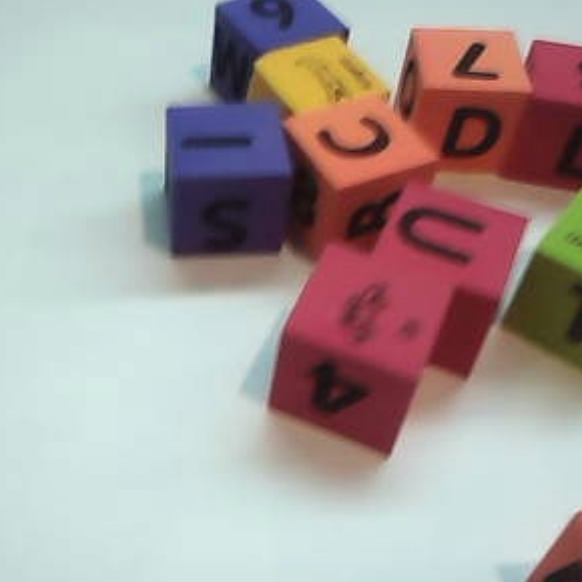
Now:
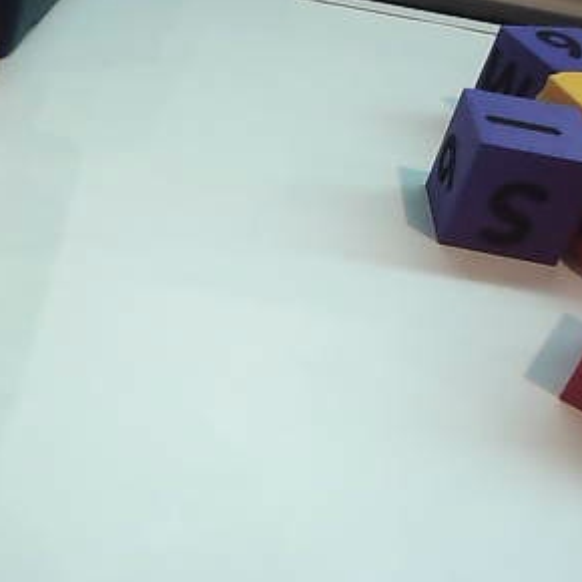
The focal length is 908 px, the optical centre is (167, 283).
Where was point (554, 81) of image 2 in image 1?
[258, 68]
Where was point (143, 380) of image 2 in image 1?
out of view
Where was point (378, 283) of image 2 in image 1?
[110, 324]
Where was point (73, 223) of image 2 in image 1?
out of view
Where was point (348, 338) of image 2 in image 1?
[78, 395]
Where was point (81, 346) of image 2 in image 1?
out of view
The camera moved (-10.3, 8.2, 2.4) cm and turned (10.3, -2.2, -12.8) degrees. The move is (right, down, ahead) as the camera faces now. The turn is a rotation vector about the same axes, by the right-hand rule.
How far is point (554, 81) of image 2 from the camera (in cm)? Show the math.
Match in image 1: (258, 68)
Lens distortion: small
Without the rotation = (258, 68) rotated by (-10.3, 2.2, 12.8) degrees = (317, 262)
Disparity in x = 317 − 554 = -237 px
Pixels from centre = 317 − 167 = 150 px
Depth = (focal length × move right − pixels from centre × move ahead) / disparity = (908 × (-10.3) − 150 × 2.4) / (-237) = (-9352.4 − 360) / (-237) = -9712.4 / (-237) = 41.0 cm
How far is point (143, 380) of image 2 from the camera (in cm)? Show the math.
Match in image 1: out of view, so can't triangulate
Estimated depth ≈ 29.4 cm
